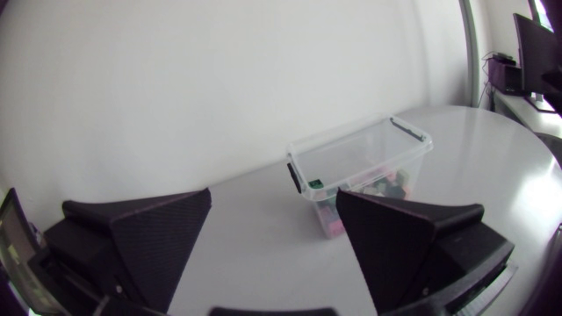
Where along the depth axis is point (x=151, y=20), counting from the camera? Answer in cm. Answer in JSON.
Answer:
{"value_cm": 46.3}
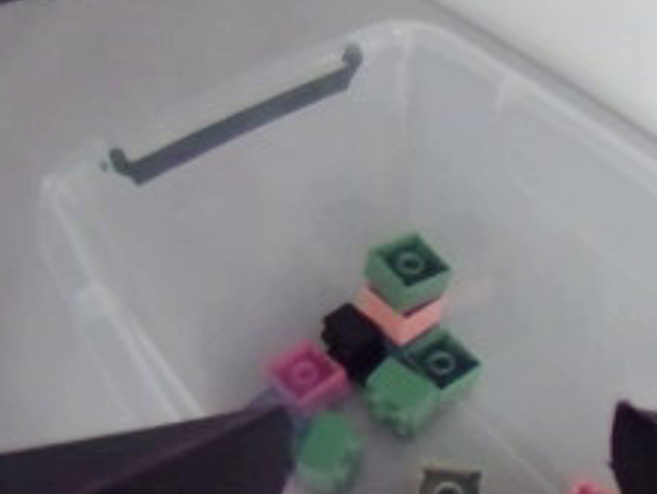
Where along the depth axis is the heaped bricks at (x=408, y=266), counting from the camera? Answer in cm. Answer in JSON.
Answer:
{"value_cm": 34.9}
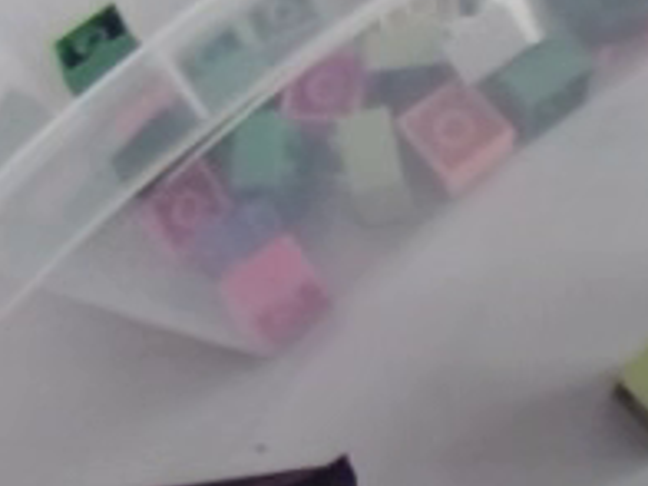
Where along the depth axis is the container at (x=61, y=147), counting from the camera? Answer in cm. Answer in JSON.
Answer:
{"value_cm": 11.9}
